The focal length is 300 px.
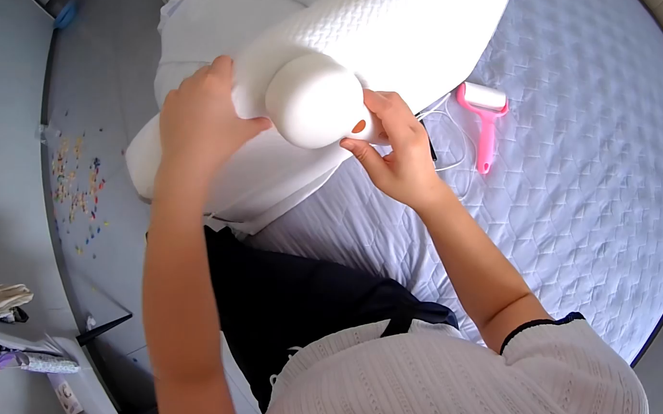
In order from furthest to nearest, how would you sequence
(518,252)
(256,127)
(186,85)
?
(518,252) → (256,127) → (186,85)

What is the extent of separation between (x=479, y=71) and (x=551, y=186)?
0.32 metres

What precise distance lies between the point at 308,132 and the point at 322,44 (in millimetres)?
90

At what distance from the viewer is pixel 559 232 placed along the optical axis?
507 millimetres

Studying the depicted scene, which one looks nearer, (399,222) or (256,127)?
(256,127)

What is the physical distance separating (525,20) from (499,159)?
0.50 meters

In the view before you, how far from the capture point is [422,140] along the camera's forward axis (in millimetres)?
271

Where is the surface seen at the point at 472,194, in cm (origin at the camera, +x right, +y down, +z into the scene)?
(27.4, -2.1, 53.2)

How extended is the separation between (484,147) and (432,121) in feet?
0.40

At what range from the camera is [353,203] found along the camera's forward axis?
1.802ft

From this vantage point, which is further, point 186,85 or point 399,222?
point 399,222

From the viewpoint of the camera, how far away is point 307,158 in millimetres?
422

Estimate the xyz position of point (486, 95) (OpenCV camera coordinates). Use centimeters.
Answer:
(32.5, -23.2, 52.9)

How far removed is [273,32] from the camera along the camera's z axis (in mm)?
246

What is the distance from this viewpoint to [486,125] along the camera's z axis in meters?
0.52

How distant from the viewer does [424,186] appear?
29.2cm

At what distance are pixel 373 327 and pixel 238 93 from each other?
0.33m

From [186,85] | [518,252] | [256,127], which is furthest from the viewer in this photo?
[518,252]

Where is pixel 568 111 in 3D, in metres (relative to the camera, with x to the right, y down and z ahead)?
(0.605, -0.234, 0.550)

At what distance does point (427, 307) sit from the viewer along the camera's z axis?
0.42m

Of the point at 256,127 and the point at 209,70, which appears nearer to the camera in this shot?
the point at 209,70

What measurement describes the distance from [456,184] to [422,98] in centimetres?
18.7

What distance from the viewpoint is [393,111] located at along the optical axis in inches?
10.09
